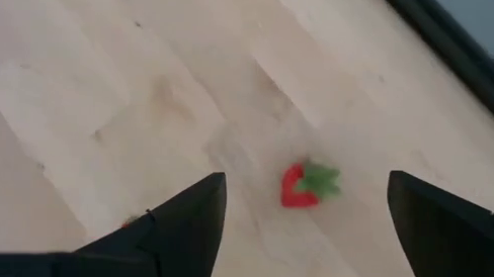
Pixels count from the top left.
Can you tell whether the strawberry at (310,186) is broader than 2.2 centimetres?
Answer:
Yep
